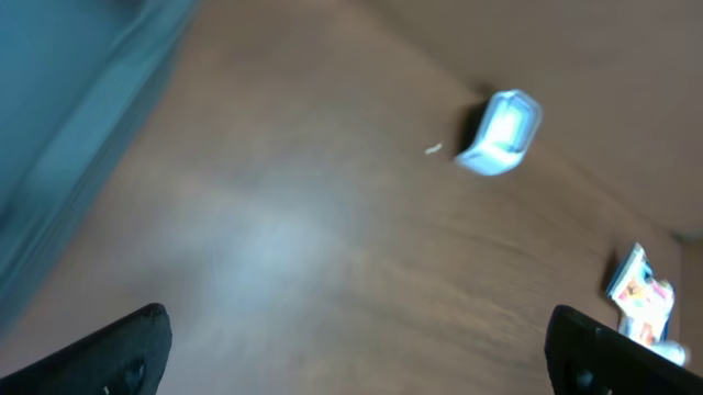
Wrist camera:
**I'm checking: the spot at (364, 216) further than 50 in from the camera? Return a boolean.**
false

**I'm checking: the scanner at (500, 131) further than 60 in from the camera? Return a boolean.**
false

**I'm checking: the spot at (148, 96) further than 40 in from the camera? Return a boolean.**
false

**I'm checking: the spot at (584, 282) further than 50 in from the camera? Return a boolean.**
false

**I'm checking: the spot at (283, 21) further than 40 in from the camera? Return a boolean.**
false

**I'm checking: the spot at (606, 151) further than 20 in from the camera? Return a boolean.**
true

